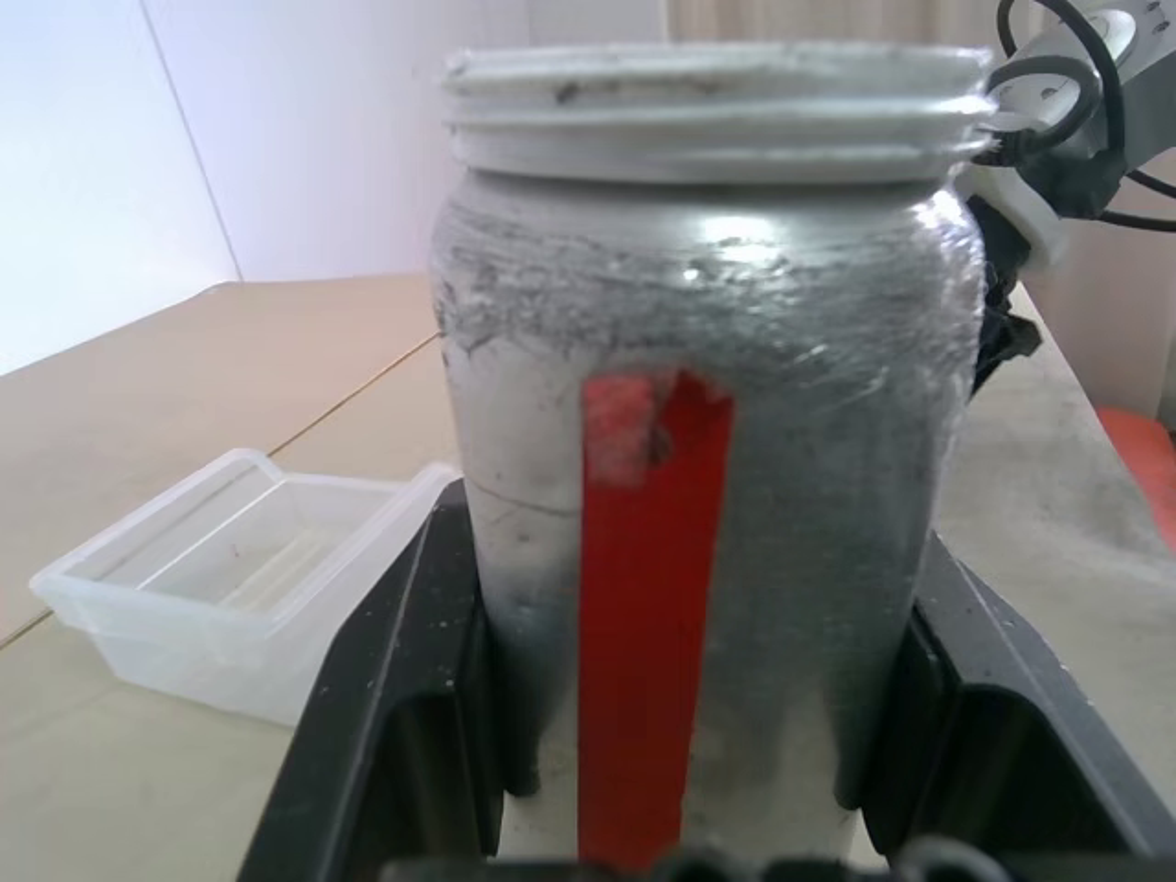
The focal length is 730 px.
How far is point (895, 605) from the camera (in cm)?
6.2
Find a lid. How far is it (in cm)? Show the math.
Location: (695, 111)
Edges: (447, 113), (989, 113)
Apparent span = 989 - 447 = 542 px
Real span ≈ 4.3 cm
Distance = focal length × real span / apparent span = 730 × 4.3 / 542 = 5.8 cm
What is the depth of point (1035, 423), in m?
0.297
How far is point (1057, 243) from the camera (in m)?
0.285
